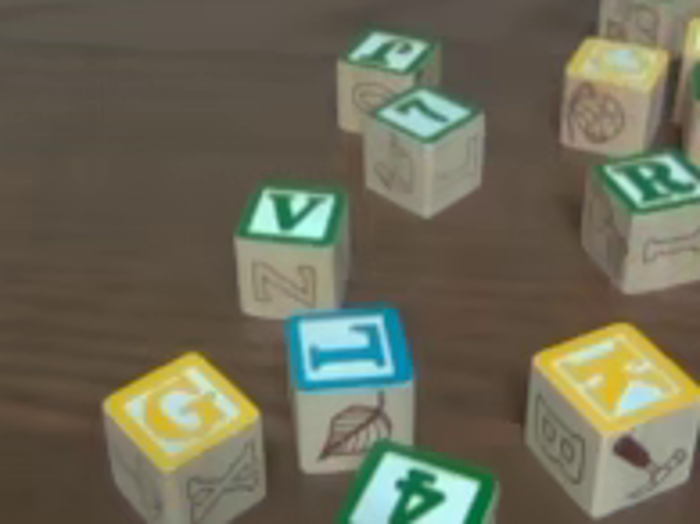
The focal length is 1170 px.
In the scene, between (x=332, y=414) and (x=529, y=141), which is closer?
(x=332, y=414)

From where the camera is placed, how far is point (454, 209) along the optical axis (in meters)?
0.409

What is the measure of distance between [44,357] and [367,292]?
102 mm

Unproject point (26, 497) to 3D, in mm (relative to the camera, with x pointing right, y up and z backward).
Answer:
(-86, -63, -309)

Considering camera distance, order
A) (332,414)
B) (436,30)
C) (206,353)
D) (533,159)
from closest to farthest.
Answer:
(332,414), (206,353), (533,159), (436,30)

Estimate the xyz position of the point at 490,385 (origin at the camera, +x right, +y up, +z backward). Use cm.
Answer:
(3.7, -3.4, -34.3)

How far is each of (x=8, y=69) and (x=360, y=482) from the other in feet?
0.970

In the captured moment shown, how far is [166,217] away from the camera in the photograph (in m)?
0.407

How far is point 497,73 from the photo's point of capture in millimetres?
480

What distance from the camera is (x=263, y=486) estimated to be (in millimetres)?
307

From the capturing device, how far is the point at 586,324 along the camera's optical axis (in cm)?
36.4

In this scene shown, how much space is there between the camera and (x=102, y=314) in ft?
1.204

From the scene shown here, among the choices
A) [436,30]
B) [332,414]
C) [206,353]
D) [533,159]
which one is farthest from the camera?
[436,30]

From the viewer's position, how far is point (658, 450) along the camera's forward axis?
30.3 centimetres

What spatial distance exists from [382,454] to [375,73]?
0.602 feet

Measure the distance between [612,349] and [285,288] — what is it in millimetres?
96

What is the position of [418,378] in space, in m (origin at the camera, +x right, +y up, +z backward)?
(0.018, -0.032, -0.345)

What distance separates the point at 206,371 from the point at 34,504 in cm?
5.9

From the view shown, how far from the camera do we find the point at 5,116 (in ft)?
1.518

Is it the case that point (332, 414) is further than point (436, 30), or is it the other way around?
point (436, 30)

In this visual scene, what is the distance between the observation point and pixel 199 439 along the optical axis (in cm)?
28.6

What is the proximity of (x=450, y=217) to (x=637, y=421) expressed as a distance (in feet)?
0.424

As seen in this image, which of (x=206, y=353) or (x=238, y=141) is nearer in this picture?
(x=206, y=353)
